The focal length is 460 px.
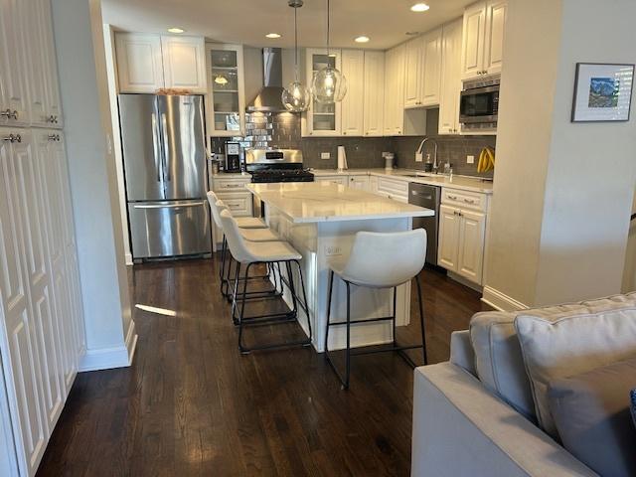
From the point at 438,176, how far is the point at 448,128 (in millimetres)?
627

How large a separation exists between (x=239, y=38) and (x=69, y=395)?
430 cm

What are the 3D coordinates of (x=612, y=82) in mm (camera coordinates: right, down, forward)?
(1916, -1012, 3012)

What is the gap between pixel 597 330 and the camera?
3.54 feet

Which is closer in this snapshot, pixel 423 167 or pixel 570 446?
pixel 570 446

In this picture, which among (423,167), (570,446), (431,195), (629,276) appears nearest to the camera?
(570,446)

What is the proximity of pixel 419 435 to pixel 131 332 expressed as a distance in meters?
2.26

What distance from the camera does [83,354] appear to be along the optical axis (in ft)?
8.67

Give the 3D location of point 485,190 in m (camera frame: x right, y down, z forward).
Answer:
(1.36, -0.39, 3.75)

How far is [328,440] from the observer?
2.06m

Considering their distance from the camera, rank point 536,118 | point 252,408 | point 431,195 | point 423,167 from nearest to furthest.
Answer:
1. point 252,408
2. point 536,118
3. point 431,195
4. point 423,167

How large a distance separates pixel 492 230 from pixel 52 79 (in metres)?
3.10

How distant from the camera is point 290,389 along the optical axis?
249cm

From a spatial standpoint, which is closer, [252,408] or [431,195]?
[252,408]

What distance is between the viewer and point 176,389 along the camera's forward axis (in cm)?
251

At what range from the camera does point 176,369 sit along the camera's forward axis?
8.96 feet

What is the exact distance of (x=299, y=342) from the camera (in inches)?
119

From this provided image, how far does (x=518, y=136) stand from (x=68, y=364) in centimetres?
315

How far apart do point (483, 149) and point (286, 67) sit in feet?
9.34

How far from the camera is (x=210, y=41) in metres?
5.48

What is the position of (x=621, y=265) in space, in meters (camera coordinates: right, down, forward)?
(2.19, 0.20, 3.34)

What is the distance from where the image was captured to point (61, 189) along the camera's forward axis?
2.34m
